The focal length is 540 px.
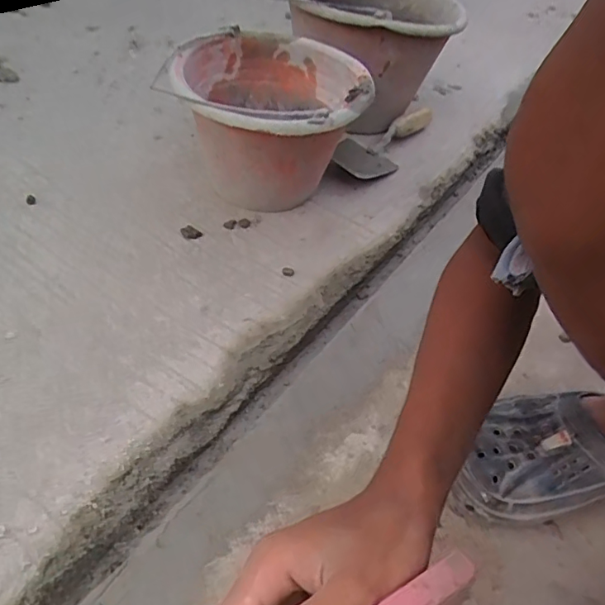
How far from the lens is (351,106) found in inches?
25.40

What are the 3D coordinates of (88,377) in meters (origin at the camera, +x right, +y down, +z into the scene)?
(-0.207, 0.072, 0.518)

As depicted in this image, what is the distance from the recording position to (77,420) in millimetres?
484

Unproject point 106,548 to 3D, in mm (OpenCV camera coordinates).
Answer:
(-160, 201, 439)

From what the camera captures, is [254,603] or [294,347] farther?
[294,347]

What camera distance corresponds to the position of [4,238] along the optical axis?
0.624 metres

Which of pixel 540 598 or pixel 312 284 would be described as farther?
pixel 312 284

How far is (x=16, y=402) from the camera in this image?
49.0 cm

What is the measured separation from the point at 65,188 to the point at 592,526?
0.689m

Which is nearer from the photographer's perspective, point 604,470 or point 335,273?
point 604,470

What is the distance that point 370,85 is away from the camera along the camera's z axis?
2.283ft

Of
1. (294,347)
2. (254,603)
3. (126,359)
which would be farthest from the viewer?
(294,347)

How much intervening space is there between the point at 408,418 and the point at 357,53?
618 millimetres

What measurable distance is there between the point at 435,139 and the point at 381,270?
0.360 meters

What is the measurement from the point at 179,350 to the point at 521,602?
14.82 inches

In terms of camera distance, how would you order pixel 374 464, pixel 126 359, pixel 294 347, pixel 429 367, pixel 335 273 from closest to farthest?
pixel 429 367 → pixel 374 464 → pixel 126 359 → pixel 294 347 → pixel 335 273

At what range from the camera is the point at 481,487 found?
1.418 ft

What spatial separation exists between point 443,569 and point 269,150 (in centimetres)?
49.9

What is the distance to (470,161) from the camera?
0.941m

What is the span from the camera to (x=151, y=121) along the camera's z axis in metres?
0.794

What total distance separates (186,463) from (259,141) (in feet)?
1.184

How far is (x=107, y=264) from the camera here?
0.612m

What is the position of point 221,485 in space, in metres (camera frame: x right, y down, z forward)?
(-0.069, 0.156, 0.458)
